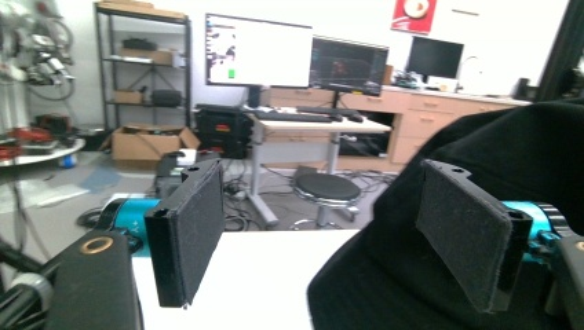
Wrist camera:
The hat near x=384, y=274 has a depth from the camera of 0.19 meters.
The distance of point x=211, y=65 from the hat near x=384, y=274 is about 1.65 meters.
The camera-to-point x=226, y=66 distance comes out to 1.67 meters.
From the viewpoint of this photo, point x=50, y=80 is 2.34 meters away.
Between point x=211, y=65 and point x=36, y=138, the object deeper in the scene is point x=36, y=138.
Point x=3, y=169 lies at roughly 2.03 meters from the camera.
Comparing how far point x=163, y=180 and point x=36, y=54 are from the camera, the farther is point x=36, y=54.
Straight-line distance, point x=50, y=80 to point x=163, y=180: 1.68 meters.
